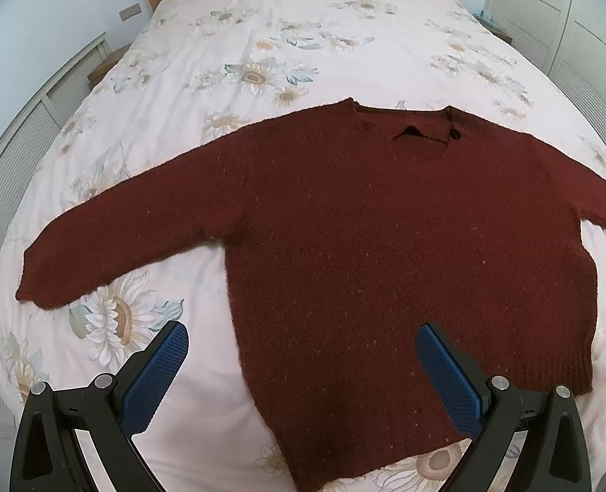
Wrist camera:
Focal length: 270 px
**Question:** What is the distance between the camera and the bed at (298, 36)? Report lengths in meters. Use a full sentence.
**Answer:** Relative to the camera, the bed at (298, 36) sits at a depth of 0.588m.

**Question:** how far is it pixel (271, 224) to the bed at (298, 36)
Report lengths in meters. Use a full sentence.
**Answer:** The estimated distance from the bed at (298, 36) to pixel (271, 224) is 0.634m.

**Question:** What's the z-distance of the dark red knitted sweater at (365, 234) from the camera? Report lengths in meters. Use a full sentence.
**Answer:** The estimated depth of the dark red knitted sweater at (365, 234) from the camera is 0.280m.

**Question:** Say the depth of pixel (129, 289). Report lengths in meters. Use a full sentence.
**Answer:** In this image, the depth of pixel (129, 289) is roughly 0.272m.

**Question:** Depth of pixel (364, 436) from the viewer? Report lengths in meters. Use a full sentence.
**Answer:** Measured from the camera, pixel (364, 436) is 0.193m away.

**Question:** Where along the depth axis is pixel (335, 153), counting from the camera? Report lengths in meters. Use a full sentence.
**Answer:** The scene depth at pixel (335, 153) is 0.332m.

